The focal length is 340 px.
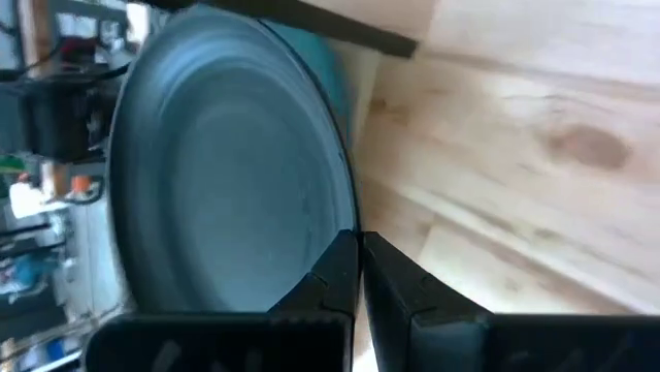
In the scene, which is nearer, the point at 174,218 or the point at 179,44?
the point at 179,44

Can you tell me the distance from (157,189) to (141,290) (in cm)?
6.1

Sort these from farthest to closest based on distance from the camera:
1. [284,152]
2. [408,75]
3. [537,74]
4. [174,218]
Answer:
[408,75] > [174,218] > [537,74] > [284,152]

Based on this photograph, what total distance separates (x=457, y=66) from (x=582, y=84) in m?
0.07

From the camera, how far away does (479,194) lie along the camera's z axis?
20.5 centimetres

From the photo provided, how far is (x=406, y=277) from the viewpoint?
0.07 meters

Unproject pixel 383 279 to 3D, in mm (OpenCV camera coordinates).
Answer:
(11, 20, 75)

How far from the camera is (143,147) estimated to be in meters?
0.20

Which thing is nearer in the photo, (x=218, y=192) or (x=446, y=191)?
(x=218, y=192)

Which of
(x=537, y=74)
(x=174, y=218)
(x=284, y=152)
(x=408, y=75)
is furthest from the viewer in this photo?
(x=408, y=75)

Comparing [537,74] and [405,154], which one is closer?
[537,74]

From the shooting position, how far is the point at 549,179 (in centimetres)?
17.8

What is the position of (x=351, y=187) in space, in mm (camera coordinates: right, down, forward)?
(7, 0, 118)

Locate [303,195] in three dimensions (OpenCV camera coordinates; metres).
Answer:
(-0.013, 0.003, 0.148)

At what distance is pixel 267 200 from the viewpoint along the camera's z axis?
0.535 feet

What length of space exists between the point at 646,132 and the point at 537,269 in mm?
84

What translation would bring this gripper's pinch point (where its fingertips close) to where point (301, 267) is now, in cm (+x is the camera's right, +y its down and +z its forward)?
(-2.4, 1.7, 4.6)

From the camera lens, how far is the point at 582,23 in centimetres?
15.8

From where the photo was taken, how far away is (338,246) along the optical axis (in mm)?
90

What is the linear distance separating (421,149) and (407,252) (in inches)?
2.99

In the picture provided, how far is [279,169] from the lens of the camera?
155 mm

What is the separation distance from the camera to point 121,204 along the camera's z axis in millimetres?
208

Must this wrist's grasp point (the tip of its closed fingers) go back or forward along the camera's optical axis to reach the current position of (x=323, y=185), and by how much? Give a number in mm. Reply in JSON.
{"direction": "forward", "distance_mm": 29}

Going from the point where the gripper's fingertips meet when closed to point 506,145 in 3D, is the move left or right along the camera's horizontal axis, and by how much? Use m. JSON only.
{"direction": "right", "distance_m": 0.090}

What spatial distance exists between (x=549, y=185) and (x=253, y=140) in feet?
0.52

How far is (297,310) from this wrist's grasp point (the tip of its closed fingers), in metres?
0.05

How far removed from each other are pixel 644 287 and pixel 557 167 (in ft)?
0.22
